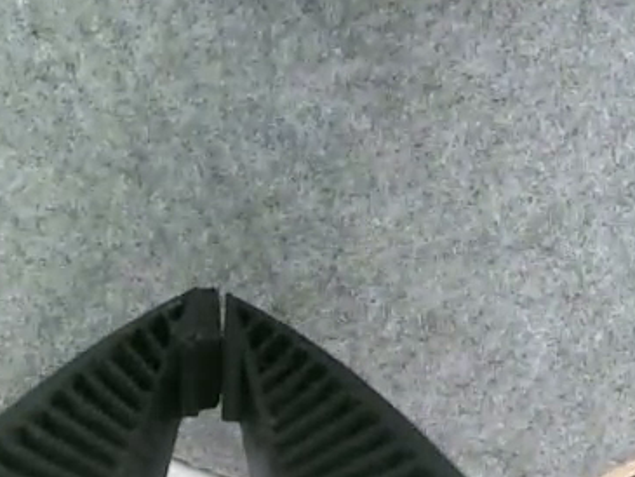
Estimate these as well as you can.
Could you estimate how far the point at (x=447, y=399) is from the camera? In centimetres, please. 24.1 centimetres
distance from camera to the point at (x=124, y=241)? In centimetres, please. 22.0 centimetres
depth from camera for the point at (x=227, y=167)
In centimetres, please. 22.0 centimetres
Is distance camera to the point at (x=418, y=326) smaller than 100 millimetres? no
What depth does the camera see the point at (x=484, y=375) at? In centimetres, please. 24.1 centimetres
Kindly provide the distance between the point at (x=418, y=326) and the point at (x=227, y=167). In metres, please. 0.073 metres
